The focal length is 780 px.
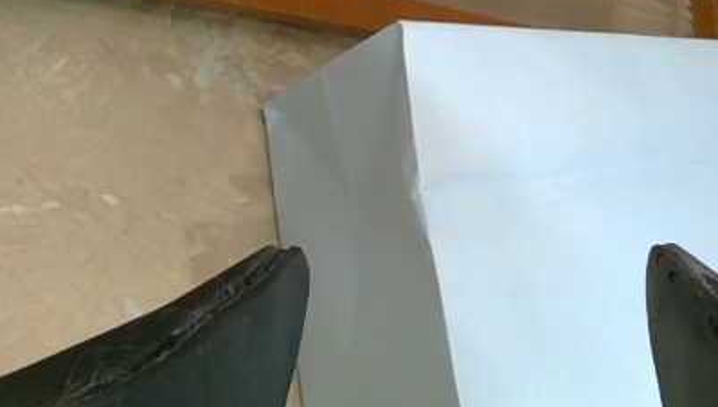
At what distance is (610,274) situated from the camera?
0.27m

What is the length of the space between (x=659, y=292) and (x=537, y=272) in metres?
0.13

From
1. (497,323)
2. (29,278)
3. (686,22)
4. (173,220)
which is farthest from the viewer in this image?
(686,22)

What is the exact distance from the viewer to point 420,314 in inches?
9.79

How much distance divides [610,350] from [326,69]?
144 mm

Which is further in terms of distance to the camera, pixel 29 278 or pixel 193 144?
pixel 193 144

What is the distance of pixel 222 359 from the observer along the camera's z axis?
112 mm

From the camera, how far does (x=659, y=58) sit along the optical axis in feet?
0.98

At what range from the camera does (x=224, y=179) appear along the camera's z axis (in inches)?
12.98

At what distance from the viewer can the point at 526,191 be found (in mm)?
259

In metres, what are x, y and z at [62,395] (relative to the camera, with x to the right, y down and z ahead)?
(-0.028, 0.019, 0.085)

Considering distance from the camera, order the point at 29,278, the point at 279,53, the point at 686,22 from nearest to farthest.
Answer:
the point at 29,278, the point at 279,53, the point at 686,22

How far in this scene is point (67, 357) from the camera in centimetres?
9.8

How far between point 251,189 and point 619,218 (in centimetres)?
15.1

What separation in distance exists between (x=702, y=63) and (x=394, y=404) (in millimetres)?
192

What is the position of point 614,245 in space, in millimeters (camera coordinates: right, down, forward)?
(94, 16, 276)

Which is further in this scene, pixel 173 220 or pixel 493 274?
pixel 173 220

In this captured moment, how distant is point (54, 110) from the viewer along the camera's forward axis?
305mm

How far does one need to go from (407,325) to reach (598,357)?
0.07 meters

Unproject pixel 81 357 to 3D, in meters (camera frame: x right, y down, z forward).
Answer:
(-0.030, 0.017, 0.097)

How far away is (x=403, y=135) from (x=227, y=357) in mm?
141

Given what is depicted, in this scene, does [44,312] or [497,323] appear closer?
[497,323]

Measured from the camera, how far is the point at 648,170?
0.29 m
